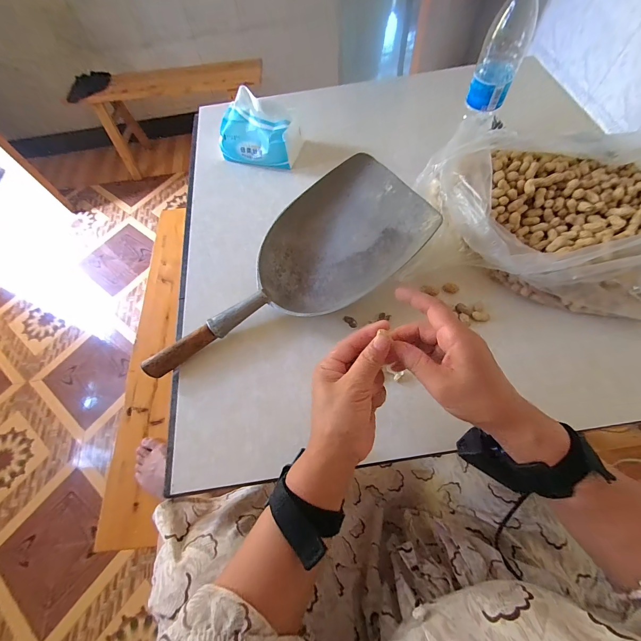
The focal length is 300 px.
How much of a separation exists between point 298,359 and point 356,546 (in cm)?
32.3

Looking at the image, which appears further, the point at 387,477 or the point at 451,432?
the point at 387,477

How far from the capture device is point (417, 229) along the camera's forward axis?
393 millimetres

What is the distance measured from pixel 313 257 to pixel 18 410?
51.23 inches

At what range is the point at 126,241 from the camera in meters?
1.374

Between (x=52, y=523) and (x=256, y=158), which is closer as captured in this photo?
(x=256, y=158)

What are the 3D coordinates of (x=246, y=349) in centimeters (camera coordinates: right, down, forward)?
(-10.5, 4.2, 41.8)

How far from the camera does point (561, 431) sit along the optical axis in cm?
23.6

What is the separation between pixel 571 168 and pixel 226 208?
531 mm

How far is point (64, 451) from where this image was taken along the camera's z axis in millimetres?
1008

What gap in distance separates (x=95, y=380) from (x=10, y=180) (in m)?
1.320

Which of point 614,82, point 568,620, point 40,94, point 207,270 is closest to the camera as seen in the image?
point 568,620

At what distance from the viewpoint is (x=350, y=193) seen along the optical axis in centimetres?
44.4

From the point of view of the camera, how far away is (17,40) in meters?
1.232

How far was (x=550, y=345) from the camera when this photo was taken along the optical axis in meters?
0.380

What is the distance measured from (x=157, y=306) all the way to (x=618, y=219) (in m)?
0.950

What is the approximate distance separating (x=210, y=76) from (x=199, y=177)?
101.2 centimetres

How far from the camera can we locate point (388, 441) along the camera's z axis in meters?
0.352

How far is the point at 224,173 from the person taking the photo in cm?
56.6

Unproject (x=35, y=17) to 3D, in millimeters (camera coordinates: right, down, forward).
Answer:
(-1177, -1250, 1223)

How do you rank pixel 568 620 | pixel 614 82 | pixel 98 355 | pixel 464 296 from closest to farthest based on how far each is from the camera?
pixel 568 620
pixel 464 296
pixel 614 82
pixel 98 355

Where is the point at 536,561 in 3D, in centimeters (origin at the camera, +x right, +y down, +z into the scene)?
(28.3, 31.6, 38.9)

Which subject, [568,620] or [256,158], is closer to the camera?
[568,620]
